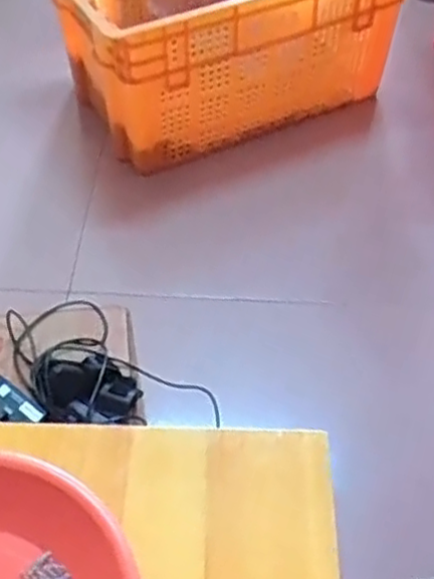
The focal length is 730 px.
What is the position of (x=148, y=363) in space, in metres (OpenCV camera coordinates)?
(-0.108, 0.117, 1.141)

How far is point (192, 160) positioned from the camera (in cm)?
136.9

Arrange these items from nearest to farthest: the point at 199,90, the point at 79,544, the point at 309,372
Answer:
the point at 79,544
the point at 309,372
the point at 199,90

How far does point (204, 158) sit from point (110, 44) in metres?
0.305

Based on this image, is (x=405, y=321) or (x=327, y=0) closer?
(x=405, y=321)

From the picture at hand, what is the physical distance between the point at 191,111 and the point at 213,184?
0.534 ft

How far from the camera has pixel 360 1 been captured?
1271mm

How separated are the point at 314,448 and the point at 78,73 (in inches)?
45.93

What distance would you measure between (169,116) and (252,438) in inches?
35.57

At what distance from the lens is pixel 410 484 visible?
1.053 meters

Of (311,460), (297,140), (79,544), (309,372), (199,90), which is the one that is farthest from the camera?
(297,140)

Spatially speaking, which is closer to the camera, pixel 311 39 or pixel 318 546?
pixel 318 546

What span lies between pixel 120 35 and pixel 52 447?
32.56 inches

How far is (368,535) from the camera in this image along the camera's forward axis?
1.058 metres

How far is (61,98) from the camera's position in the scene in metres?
1.471

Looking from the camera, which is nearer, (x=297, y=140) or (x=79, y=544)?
(x=79, y=544)

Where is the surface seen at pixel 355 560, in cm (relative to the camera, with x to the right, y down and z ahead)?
(20.0, 39.3, 105.9)

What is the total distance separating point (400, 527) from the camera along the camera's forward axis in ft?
3.420

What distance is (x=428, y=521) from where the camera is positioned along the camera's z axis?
103.5 centimetres

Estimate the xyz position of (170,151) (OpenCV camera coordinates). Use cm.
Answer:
(-8.5, -25.2, 131.3)

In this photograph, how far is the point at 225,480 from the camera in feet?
1.392

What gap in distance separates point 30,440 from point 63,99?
3.760 ft

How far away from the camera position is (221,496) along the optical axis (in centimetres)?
42.0
